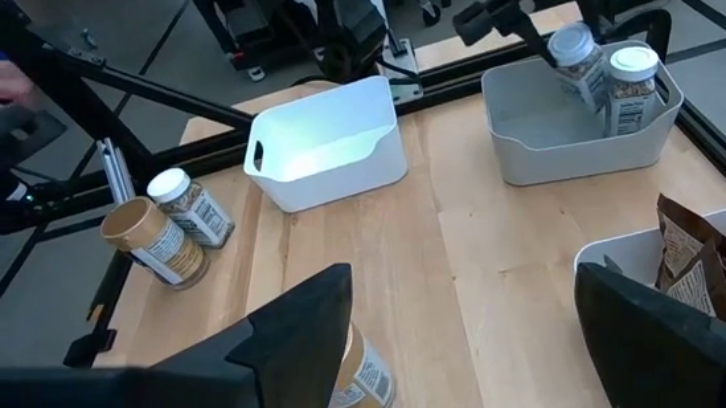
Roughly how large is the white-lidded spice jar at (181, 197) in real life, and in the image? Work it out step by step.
Actual size ≈ 11.1 cm
Endpoints: (158, 175), (225, 239)
Apparent size = √((225 - 158)² + (239 - 175)²) = 93 px
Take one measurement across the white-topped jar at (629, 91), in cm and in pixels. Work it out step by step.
Actual size ≈ 4.4 cm
Endpoints: (608, 90), (654, 93)
Apparent size = √((654 - 608)² + (93 - 90)²) = 46 px
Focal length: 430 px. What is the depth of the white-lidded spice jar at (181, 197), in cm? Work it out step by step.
Depth = focal length · actual size / apparent size = 430 · 11.1 / 93 = 51.3 cm
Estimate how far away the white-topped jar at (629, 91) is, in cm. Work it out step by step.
Depth = focal length · actual size / apparent size = 430 · 4.4 / 46 = 41.1 cm
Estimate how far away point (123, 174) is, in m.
0.605
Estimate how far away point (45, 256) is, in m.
2.130
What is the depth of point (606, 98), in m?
0.463
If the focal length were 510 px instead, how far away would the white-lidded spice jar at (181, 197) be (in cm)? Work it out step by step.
Depth = focal length · actual size / apparent size = 510 · 11.1 / 93 = 60.9 cm
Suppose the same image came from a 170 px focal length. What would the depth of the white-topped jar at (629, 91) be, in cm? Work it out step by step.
Depth = focal length · actual size / apparent size = 170 · 4.4 / 46 = 16.3 cm
